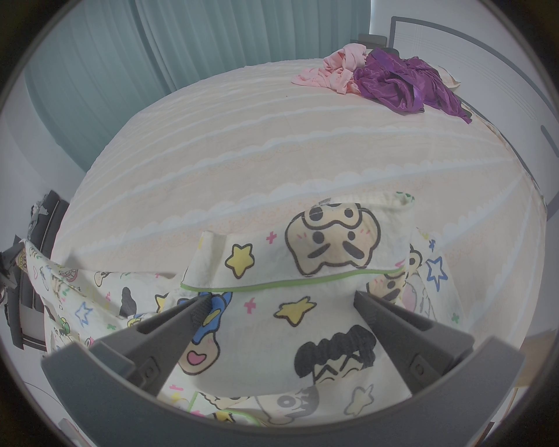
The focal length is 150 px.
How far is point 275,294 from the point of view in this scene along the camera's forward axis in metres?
0.083

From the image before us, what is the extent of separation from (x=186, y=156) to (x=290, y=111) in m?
0.168

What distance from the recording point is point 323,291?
0.081 meters

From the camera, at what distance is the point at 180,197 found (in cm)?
14.1

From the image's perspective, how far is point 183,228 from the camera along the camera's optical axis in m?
0.122

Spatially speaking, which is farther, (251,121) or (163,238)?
(251,121)

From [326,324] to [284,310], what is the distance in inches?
1.00

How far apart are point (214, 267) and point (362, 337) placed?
98mm

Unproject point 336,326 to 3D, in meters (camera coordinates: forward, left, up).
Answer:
(0.071, -0.032, -0.057)

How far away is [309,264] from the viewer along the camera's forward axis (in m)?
0.082

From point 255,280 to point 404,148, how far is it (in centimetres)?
21.6

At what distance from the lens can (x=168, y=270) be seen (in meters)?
0.105

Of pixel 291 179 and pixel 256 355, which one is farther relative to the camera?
pixel 291 179

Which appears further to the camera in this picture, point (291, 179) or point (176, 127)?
point (176, 127)

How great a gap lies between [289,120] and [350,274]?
0.671 ft

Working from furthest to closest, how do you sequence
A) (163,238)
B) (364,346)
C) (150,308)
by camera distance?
(163,238), (150,308), (364,346)

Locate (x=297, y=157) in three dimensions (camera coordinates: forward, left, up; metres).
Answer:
(0.145, -0.019, 0.067)

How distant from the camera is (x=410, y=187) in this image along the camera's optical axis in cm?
11.3

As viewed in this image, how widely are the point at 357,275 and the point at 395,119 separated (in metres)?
0.266

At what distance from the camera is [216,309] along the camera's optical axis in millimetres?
82

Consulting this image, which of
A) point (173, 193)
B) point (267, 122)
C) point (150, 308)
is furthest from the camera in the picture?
point (267, 122)

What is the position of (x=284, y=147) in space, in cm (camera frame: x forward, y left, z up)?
(15.5, -0.6, 8.5)

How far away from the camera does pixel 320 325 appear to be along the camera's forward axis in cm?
7.3
